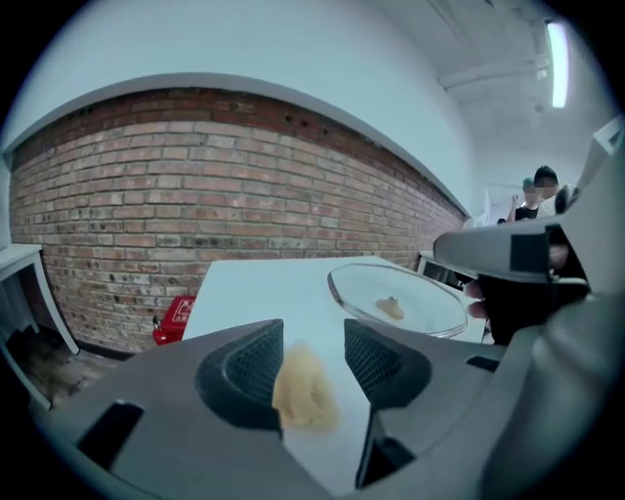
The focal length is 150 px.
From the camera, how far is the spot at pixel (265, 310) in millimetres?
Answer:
276 mm
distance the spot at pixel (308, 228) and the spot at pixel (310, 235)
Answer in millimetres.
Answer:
41 mm
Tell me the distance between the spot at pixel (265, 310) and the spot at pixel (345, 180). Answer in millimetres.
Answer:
718 mm
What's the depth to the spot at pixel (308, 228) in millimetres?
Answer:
708 mm
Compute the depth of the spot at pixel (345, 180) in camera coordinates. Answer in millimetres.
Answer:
735 mm
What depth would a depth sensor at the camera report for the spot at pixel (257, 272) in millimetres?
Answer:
427 mm
